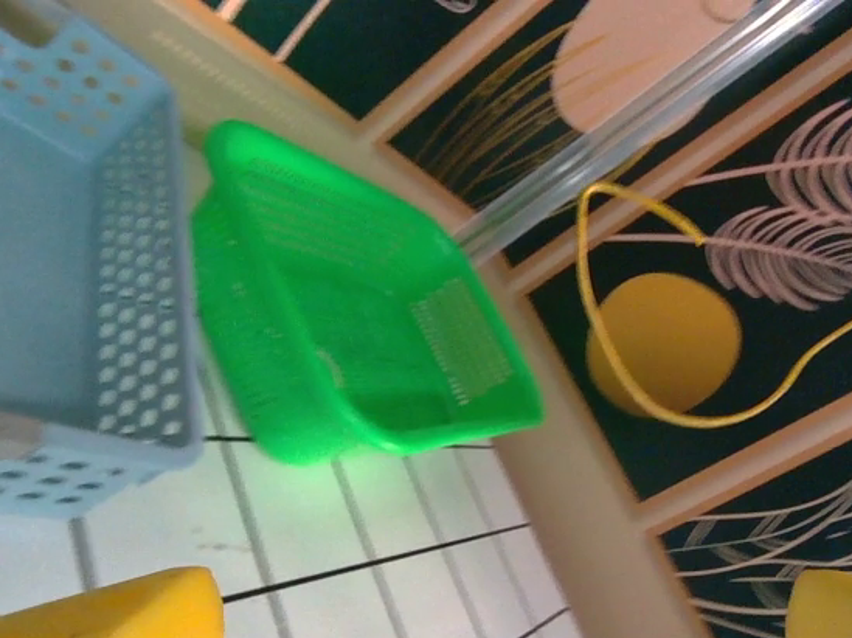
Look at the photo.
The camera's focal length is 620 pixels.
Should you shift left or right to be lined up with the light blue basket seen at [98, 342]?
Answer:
Left.
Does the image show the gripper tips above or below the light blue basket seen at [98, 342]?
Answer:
Below.
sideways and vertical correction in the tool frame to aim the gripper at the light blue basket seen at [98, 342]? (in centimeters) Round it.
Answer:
Left by 22 centimeters, then down by 6 centimeters.
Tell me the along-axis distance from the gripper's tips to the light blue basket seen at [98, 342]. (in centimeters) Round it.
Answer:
24 centimeters.
